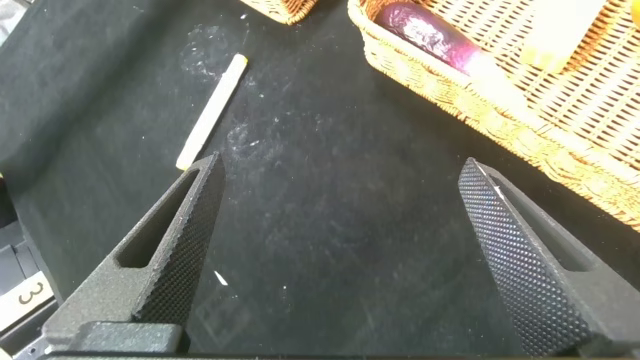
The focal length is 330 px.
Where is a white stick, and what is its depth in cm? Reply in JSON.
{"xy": [230, 79], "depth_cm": 39.4}
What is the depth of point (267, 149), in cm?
35.8
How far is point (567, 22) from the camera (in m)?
0.240
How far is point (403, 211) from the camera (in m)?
0.290
